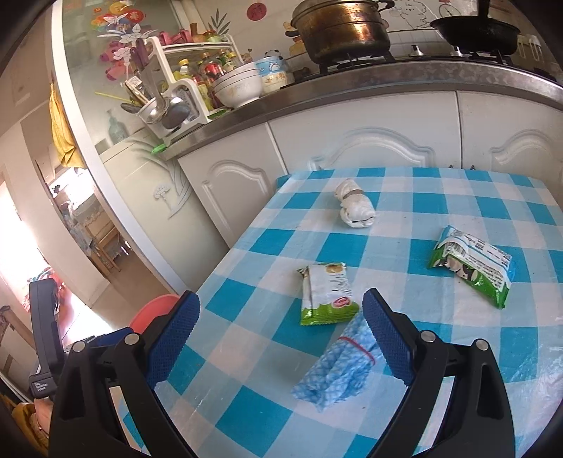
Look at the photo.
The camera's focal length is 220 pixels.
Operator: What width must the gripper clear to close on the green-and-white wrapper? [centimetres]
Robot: 4.9
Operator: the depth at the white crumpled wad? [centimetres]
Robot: 27.0
